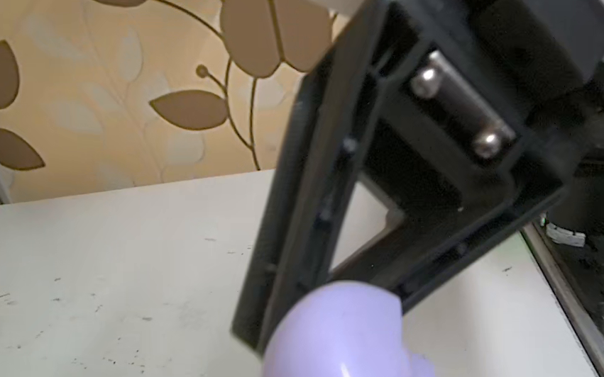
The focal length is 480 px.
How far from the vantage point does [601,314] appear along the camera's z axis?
305 millimetres

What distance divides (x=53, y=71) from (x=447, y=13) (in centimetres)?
74.9

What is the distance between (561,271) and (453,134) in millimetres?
307

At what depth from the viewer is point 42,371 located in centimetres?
40.6

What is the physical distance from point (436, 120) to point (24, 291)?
1.704 feet

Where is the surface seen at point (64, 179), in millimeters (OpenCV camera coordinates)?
(-352, -13, 811)

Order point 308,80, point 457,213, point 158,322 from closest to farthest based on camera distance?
point 457,213, point 308,80, point 158,322

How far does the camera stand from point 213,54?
2.304 feet

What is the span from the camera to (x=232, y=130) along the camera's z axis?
741 mm

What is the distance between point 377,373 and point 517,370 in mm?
269

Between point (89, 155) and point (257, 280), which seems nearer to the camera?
point (257, 280)

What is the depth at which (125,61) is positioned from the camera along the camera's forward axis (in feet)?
2.38

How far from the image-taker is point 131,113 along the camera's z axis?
75.4 centimetres

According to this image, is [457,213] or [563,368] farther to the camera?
[563,368]

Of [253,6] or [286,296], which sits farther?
[253,6]

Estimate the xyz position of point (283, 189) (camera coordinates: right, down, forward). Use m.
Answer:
(-0.004, 0.000, 0.139)

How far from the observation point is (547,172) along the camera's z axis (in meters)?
0.11

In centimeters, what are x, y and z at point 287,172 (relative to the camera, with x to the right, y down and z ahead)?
(-0.3, -0.4, 14.1)

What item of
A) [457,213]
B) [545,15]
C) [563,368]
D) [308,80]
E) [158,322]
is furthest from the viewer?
[158,322]

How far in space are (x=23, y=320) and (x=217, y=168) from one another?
13.63 inches

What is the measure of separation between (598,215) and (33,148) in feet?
2.55

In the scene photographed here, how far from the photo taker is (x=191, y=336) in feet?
1.31

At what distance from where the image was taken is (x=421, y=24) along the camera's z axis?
102mm
